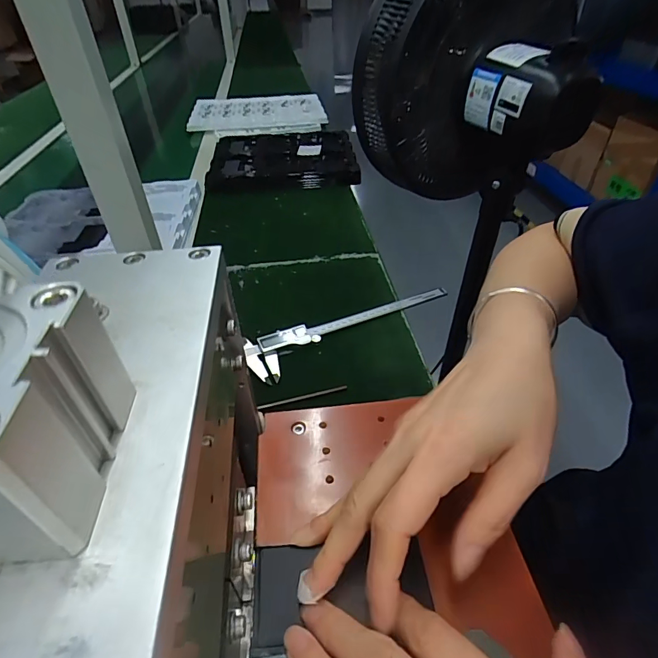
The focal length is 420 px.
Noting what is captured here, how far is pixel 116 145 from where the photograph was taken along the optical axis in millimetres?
411

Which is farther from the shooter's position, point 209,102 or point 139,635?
point 209,102

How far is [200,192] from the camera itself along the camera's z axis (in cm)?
79.7

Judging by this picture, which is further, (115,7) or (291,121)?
(115,7)

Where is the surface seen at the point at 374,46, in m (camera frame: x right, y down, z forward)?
(0.060, -0.371, 0.548)

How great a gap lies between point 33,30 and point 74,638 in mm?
441

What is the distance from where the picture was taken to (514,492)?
19.1 centimetres

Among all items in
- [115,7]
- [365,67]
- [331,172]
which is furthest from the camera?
[115,7]

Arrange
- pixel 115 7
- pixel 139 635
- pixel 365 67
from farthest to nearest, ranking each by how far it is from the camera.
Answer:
pixel 115 7, pixel 365 67, pixel 139 635

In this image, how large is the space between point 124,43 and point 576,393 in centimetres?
247.3

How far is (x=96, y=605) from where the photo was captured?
8.8cm

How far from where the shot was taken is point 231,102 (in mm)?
1289

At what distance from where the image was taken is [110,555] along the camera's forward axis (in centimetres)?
9.6

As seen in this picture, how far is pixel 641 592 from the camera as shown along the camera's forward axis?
21.5 cm

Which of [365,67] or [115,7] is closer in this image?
[365,67]

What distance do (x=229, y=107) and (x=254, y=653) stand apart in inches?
53.87

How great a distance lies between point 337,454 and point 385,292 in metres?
0.359

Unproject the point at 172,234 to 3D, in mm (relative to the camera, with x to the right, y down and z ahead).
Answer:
(-248, -150, 663)

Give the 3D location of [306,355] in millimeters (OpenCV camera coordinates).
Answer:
(-27, 31, 485)

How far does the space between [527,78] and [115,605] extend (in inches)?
23.62

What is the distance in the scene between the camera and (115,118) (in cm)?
41.2

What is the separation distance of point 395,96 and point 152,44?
216.1 cm

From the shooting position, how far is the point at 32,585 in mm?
92
